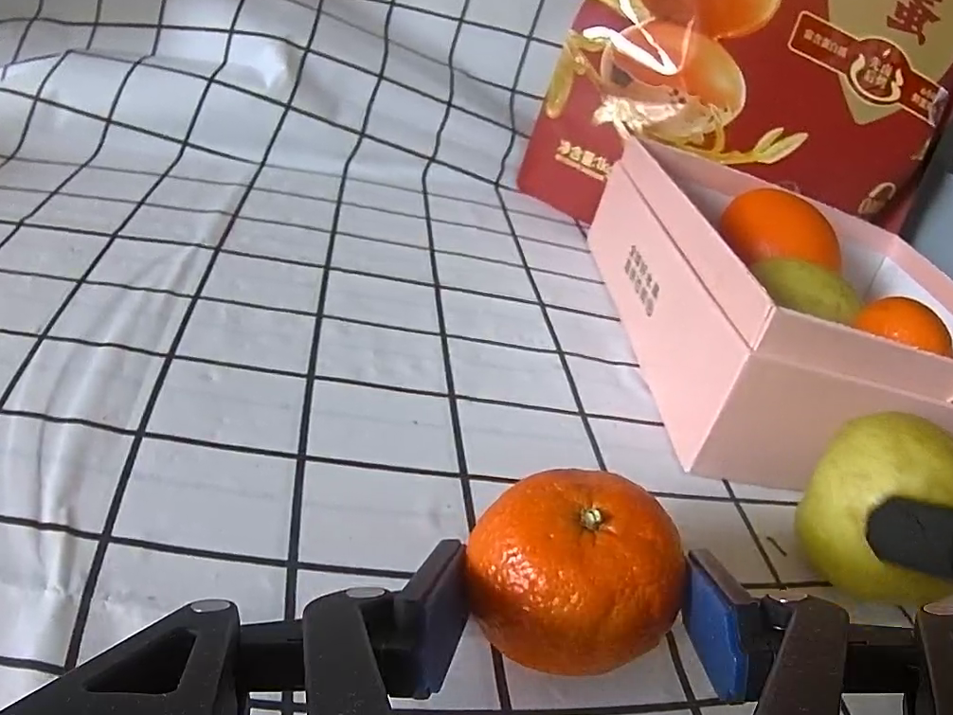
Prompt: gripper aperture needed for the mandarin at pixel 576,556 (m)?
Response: Around 0.043 metres

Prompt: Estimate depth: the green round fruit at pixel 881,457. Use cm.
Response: Around 18.8 centimetres

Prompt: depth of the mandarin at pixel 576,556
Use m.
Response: Around 0.128 metres

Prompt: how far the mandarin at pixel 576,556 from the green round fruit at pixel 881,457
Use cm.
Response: Around 10.7 centimetres

